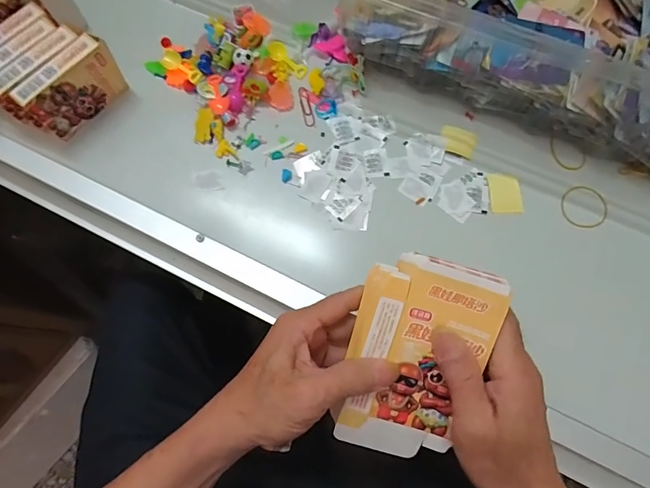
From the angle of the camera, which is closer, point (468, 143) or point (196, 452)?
point (196, 452)

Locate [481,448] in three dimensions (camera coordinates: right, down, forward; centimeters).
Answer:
(9.6, 12.5, 25.1)

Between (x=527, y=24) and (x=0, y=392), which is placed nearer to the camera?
(x=527, y=24)

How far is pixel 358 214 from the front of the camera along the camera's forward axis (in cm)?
41.0

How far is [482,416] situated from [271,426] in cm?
13.5

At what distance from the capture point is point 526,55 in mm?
395

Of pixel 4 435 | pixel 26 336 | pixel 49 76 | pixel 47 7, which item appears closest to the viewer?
pixel 49 76

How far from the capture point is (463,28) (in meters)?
0.399

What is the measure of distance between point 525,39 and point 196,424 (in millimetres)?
443

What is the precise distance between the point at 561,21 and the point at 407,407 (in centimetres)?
38.8

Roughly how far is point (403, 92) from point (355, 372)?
1.025 feet

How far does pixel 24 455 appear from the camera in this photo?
767mm

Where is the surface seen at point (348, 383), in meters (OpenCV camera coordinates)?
(0.015, 0.092, 0.271)

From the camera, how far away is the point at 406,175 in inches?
16.68

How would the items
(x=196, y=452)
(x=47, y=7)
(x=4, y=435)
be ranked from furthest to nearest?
(x=4, y=435), (x=47, y=7), (x=196, y=452)

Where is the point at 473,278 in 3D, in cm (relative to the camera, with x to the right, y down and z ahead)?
(10.0, 2.3, 27.6)

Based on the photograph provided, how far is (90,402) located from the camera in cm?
49.0

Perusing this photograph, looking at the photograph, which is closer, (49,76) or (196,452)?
(196,452)

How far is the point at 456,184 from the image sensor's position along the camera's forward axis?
1.377ft

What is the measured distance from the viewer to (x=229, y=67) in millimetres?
453

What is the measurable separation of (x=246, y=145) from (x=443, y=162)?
0.680 feet

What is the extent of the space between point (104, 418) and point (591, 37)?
663 mm

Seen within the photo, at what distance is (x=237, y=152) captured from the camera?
0.431m
